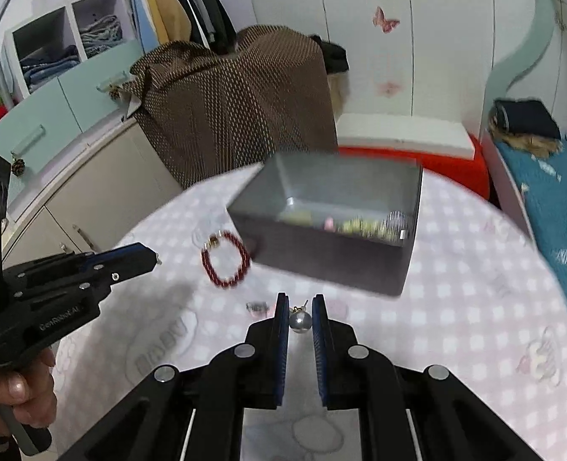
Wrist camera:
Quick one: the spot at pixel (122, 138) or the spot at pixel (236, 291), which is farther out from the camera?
spot at pixel (122, 138)

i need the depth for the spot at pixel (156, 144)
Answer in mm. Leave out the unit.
823

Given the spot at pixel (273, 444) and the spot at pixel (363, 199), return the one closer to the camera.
spot at pixel (273, 444)

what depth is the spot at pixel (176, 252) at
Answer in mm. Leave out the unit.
284

